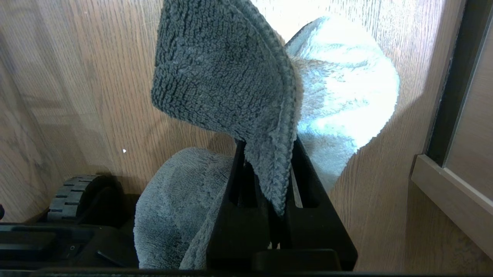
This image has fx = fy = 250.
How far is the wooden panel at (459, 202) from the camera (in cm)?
43.4
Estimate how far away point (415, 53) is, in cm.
42.0
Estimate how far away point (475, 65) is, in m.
0.384
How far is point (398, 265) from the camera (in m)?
0.632
